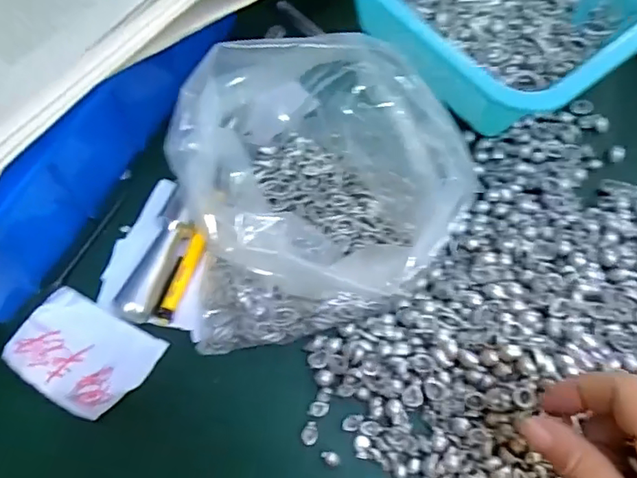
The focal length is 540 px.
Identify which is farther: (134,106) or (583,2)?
(583,2)

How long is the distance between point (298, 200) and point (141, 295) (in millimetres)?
104

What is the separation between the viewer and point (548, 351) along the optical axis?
11.67 inches

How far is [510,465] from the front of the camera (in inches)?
10.99

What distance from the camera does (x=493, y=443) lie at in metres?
0.285

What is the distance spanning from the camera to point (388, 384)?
300mm

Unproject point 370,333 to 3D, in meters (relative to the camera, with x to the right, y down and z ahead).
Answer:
(0.030, 0.054, 0.309)

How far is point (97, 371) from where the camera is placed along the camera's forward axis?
0.301 m

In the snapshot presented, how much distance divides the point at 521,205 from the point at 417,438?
160mm

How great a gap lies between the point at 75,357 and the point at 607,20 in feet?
1.474

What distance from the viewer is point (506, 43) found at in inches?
15.90

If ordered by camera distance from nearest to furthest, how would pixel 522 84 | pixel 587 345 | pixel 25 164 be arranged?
pixel 25 164, pixel 587 345, pixel 522 84

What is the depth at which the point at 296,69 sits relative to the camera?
314 mm

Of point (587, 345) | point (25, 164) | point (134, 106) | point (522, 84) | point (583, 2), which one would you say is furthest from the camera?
point (583, 2)

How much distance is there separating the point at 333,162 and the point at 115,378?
6.89 inches

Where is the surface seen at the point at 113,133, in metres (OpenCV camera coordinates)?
(-0.125, -0.064, 0.332)

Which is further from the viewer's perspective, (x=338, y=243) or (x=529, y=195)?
(x=529, y=195)

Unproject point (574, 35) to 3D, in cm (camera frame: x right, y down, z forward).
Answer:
(19.7, -15.6, 41.2)

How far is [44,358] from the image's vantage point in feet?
0.987

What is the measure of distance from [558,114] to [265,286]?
247 mm

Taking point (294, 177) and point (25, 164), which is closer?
point (25, 164)

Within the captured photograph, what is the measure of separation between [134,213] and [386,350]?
0.176 m

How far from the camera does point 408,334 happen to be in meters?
0.309
